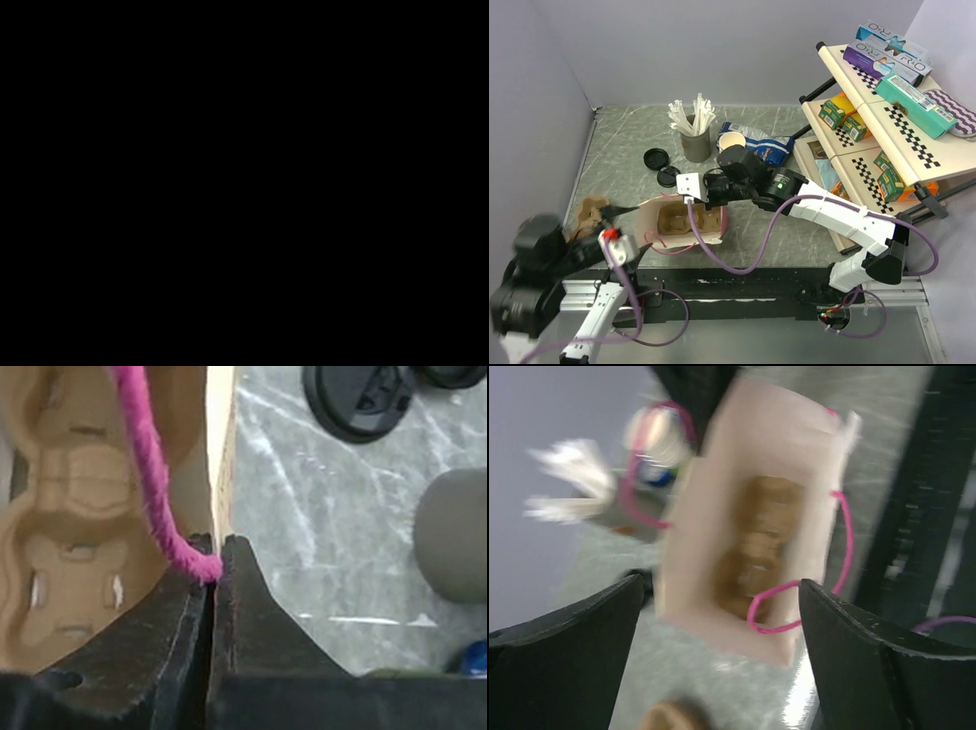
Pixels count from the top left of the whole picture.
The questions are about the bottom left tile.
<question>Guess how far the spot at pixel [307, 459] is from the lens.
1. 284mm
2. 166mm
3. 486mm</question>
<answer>3</answer>
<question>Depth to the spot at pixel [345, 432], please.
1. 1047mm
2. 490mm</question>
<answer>2</answer>
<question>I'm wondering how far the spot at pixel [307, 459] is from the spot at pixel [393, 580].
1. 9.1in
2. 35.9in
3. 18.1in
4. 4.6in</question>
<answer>4</answer>
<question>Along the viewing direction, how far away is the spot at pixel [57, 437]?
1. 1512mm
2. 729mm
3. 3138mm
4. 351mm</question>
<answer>4</answer>
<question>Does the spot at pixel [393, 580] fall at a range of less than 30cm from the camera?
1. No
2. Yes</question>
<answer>1</answer>
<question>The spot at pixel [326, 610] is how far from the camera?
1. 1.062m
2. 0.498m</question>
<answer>2</answer>
